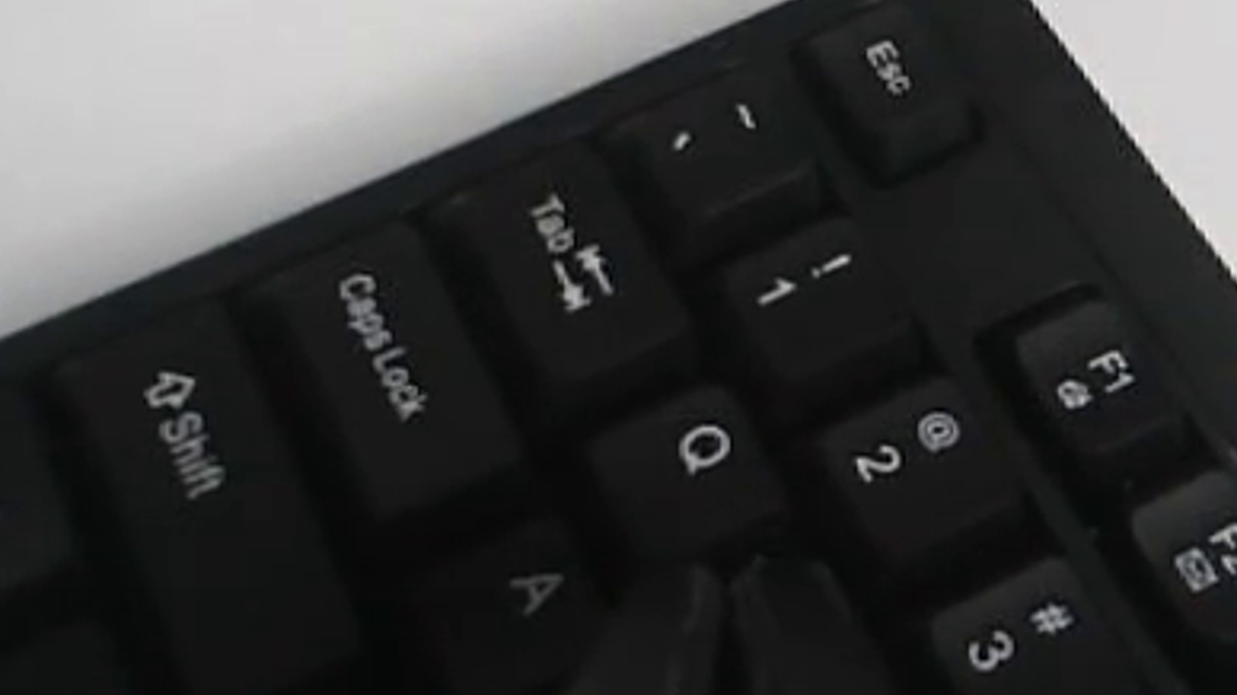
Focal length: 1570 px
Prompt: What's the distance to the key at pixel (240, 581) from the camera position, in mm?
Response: 136 millimetres

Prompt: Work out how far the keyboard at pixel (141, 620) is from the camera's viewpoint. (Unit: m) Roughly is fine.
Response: 0.14 metres

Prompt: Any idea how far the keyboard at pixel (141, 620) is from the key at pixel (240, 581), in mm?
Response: 9 millimetres

